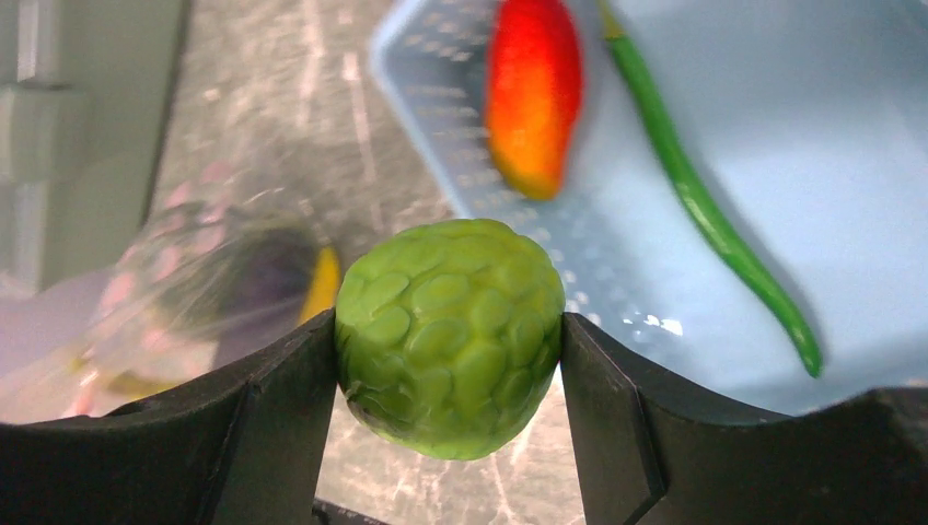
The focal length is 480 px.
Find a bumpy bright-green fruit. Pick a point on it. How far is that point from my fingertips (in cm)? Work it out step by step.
Where the fingertips would meet: at (454, 320), depth ~ 14.9 cm
Bumpy bright-green fruit: at (449, 303), depth ~ 12.3 cm
Ahead = object depth - fingertip depth = 12.3 - 14.9 = -2.6 cm
Right of the fingertips ~ 0.0 cm
Down from the fingertips ~ -0.8 cm
Total distance = sqrt(ahead**2 + right**2 + down**2) = sqrt((-2.6)**2 + 0.0**2 + (-0.8)**2) = 2.7 cm
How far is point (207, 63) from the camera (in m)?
0.441
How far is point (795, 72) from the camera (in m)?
0.229
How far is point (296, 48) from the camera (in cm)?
38.4
